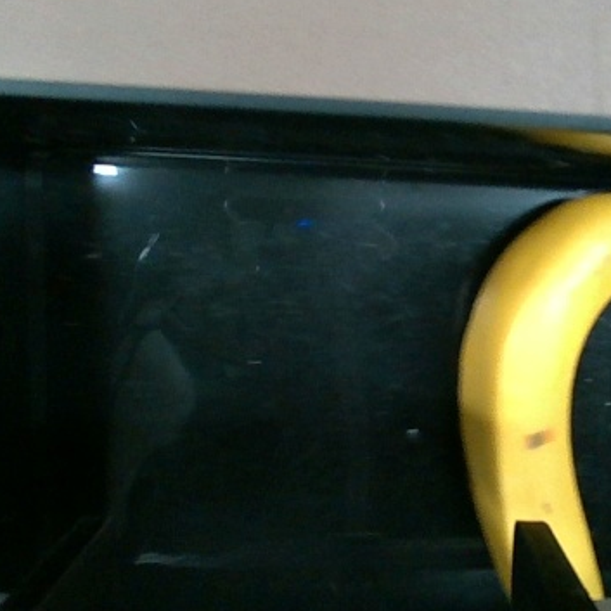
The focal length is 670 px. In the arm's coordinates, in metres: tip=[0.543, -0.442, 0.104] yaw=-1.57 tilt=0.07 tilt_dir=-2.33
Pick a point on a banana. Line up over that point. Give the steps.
Banana: pixel (533, 383)
Going straight down, the gripper lands at: (317, 422)
Gap right in the image ≈ 0.075 m
Gap up in the image ≈ 0.024 m
Image right, in the arm's axes = (cos(yaw), sin(yaw)) = (cos(-1.57), sin(-1.57)) = (0.001, -1.000)
Image up, in the arm's axes = (-sin(yaw), cos(yaw)) = (1.000, 0.001)
Move = gap right * image right + gap up * image up = 0.075 * (0.001, -1.000) + 0.024 * (1.000, 0.001) = (0.024, -0.075) m
New position = tip + move = (0.543, -0.442) + (0.024, -0.075) = (0.567, -0.517) m
Length of the move = sqrt(0.024^2 + (-0.075)^2) = 0.079 m
Lined up already (within 0.02 m)? 0.079 >= 0.02, so no
